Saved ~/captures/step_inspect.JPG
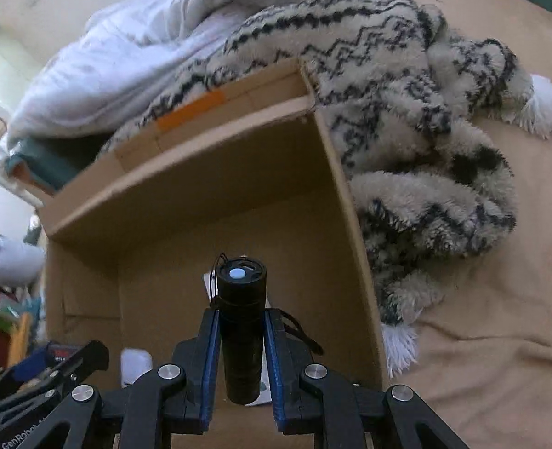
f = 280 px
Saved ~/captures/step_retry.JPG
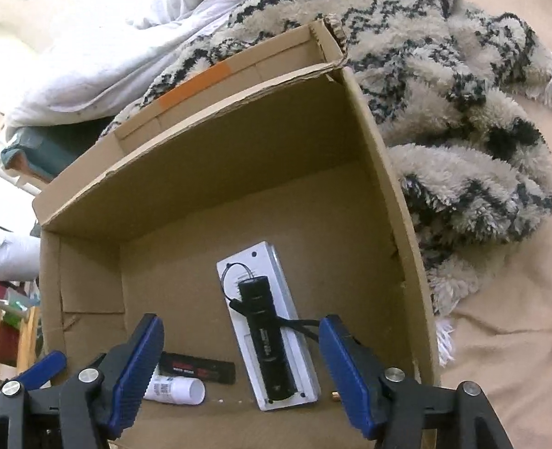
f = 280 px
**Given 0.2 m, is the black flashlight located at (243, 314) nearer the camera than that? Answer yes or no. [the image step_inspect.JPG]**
yes

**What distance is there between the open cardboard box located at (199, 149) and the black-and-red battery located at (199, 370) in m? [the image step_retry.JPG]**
0.178 m

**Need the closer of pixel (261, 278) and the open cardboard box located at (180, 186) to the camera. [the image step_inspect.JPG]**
pixel (261, 278)

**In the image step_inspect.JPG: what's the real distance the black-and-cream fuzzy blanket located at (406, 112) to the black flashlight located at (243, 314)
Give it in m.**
0.198 m

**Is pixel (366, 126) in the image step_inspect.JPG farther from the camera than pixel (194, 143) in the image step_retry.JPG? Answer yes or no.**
yes

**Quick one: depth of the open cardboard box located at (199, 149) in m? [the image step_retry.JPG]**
0.164 m

